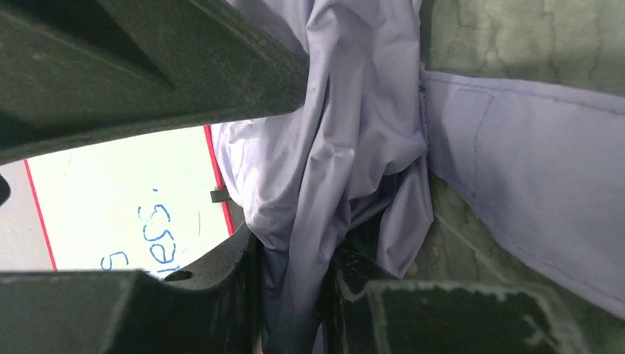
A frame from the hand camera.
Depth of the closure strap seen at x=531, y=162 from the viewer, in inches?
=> Depth: 2.9 inches.
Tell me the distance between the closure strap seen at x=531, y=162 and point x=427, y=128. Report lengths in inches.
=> approx 1.3 inches
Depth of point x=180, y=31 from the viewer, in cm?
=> About 7.0 centimetres.
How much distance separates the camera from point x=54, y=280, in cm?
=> 3.4 centimetres, roughly.
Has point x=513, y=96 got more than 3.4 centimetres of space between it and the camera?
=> Yes.
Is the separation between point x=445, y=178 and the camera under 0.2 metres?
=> Yes.
